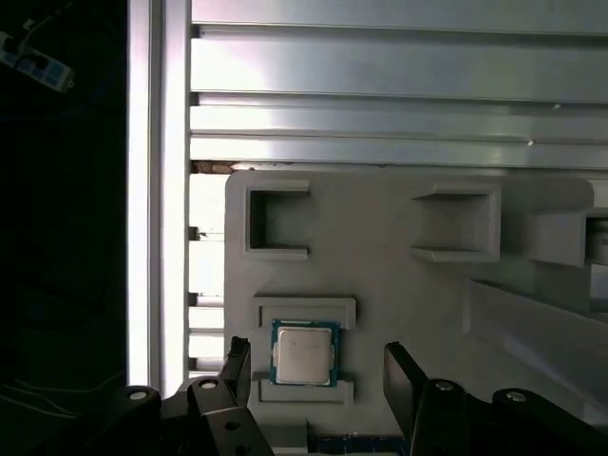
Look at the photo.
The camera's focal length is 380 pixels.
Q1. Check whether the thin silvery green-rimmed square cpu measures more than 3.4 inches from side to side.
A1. No.

